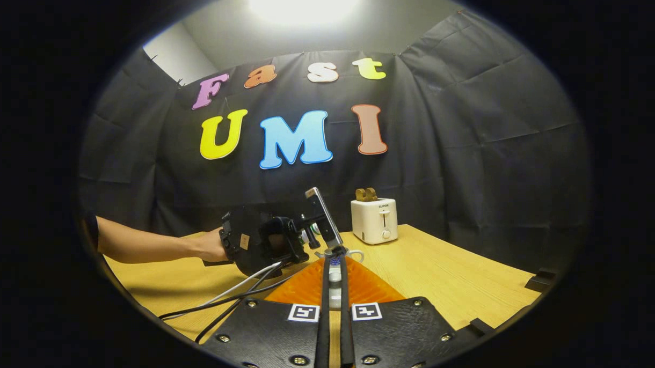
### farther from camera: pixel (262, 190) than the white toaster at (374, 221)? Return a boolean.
True

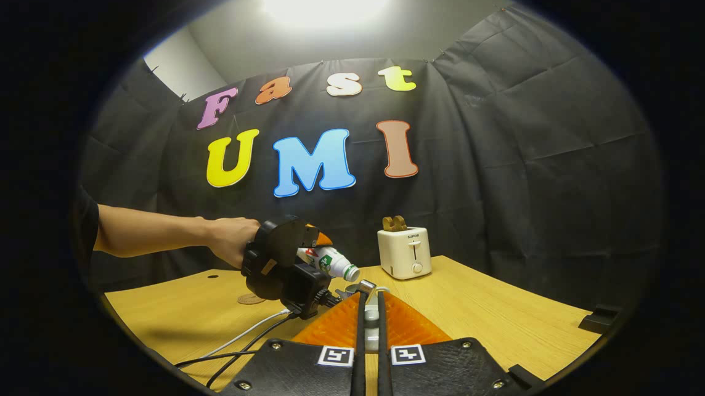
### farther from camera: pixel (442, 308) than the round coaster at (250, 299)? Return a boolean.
False

